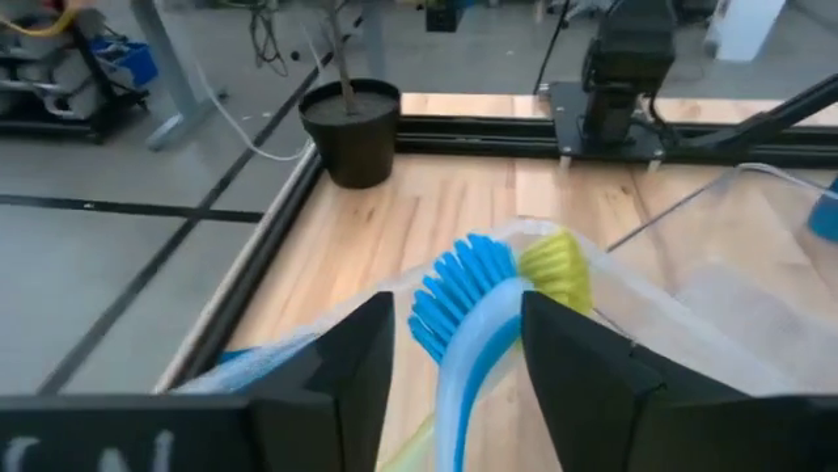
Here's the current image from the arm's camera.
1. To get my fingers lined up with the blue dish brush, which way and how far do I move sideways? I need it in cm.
Right 0.8 centimetres
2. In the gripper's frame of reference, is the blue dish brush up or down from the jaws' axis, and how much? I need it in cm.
Down 4.4 centimetres
